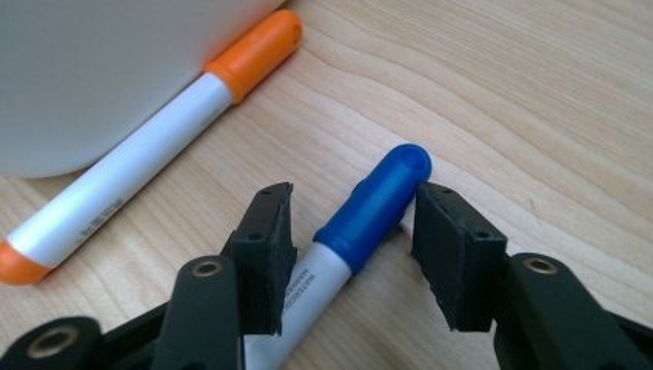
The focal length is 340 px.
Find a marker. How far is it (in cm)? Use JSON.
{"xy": [43, 241], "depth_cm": 9.6}
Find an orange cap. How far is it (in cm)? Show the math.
Pixel: (259, 51)
Endpoints: (245, 36), (273, 69)
Size in the image = sqrt((273 - 245)**2 + (69 - 36)**2) = 43 px
Physical size ~ 1.6 cm
Distance = focal length * physical size / size in the image = 340 * 1.6 / 43 = 12.7 cm
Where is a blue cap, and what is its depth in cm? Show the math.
Pixel: (370, 213)
Endpoints: (337, 253), (421, 149)
Size in the image = sqrt((421 - 337)**2 + (253 - 149)**2) = 134 px
Physical size ~ 3.9 cm
Distance = focal length * physical size / size in the image = 340 * 3.9 / 134 = 9.9 cm
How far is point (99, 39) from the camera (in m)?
0.088
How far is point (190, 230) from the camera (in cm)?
11.3
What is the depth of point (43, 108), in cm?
8.9
